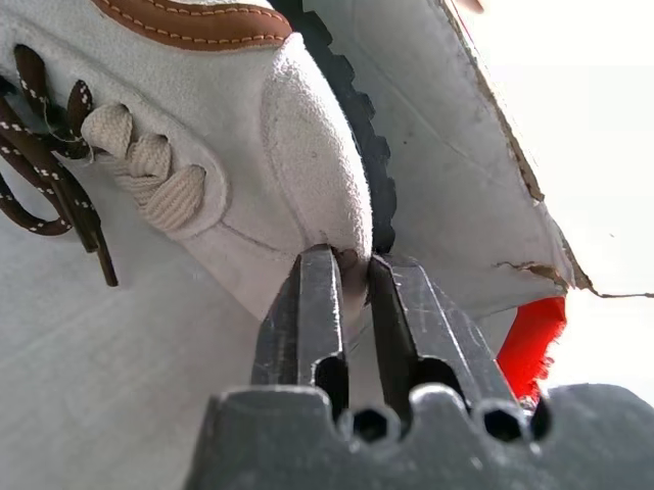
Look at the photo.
* **lens-to-point at (388,385) distance:** 75 mm
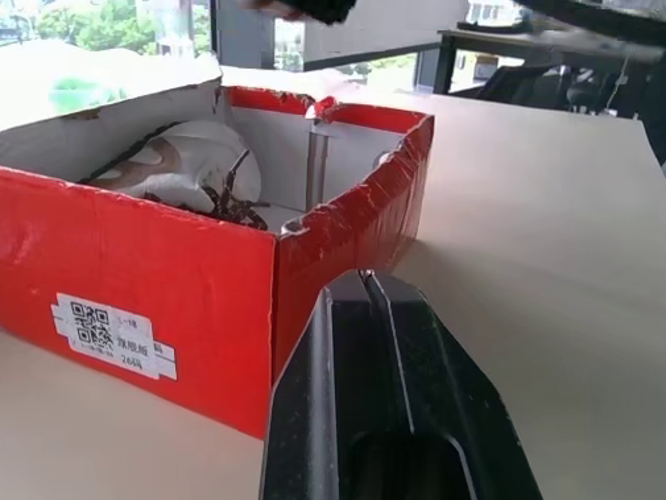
* **lens-to-white QR label at (114,337) distance:** 193 mm
